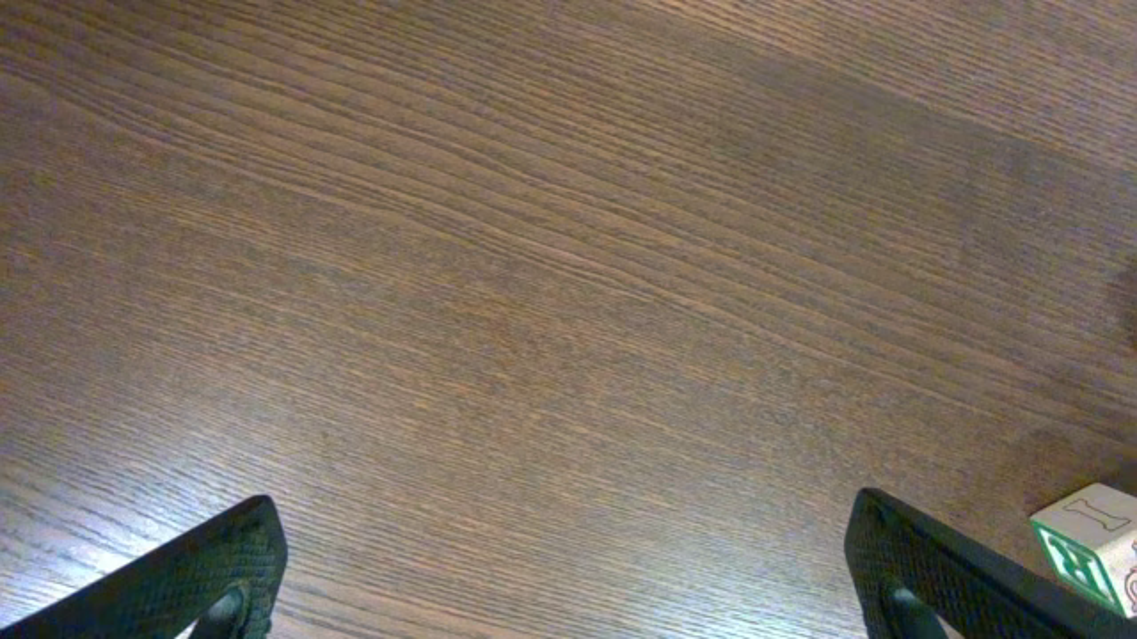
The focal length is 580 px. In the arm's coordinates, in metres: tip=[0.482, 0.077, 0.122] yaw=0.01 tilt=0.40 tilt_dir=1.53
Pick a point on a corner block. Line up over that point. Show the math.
Corner block: pixel (1086, 544)
Where the gripper would land: (561, 389)
Error right in the image ~ 0.192 m
Error up in the image ~ -0.051 m
Image right, in the arm's axes = (cos(yaw), sin(yaw)) = (cos(0.01), sin(0.01)) = (1.000, 0.010)
Image up, in the arm's axes = (-sin(yaw), cos(yaw)) = (-0.010, 1.000)
Move = error right * image right + error up * image up = 0.192 * (1.000, 0.010) + (-0.051) * (-0.010, 1.000) = (0.193, -0.049) m
Target = tip + move = (0.482, 0.077) + (0.193, -0.049) = (0.675, 0.028) m
Distance to move = sqrt(0.193**2 + (-0.049)**2) = 0.199 m
Already lined up (within 0.02 m)? 0.199 >= 0.02, so no
